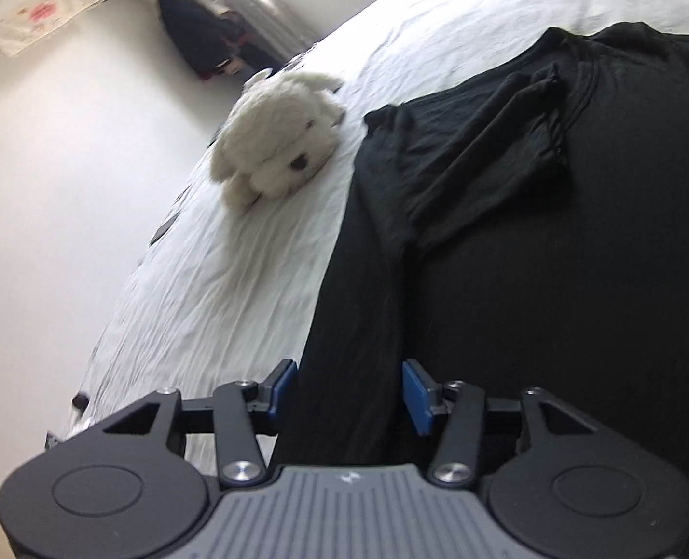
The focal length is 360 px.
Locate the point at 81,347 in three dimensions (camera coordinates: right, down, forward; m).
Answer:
(-1.208, 0.307, 1.313)

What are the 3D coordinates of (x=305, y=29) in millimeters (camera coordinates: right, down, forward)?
(-266, -1673, 1975)

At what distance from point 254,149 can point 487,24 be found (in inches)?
12.17

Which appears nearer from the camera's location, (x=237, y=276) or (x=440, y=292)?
(x=440, y=292)

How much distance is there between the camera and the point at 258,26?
1.91 meters

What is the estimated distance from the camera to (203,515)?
0.151 feet

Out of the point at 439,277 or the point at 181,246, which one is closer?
the point at 439,277

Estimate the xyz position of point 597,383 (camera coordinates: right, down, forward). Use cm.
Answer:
(8.7, 3.6, 9.8)

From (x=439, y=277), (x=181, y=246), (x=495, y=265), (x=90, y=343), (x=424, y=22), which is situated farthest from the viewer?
(x=90, y=343)

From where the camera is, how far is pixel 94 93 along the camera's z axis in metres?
1.50

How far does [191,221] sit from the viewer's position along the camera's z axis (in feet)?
2.40

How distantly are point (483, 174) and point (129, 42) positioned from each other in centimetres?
257.6

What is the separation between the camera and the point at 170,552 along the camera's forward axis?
36 millimetres

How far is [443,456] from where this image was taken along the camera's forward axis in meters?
0.06

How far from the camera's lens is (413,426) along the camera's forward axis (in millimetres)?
128

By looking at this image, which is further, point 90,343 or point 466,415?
point 90,343

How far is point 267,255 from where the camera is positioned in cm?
34.6

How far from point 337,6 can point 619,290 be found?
246.7cm

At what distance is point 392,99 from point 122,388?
0.58 metres

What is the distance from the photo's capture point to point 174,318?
1.477ft

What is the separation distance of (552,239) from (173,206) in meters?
1.27

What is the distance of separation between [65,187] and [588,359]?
200.6 cm

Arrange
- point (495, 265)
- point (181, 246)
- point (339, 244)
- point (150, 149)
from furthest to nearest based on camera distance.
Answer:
point (150, 149) → point (181, 246) → point (339, 244) → point (495, 265)
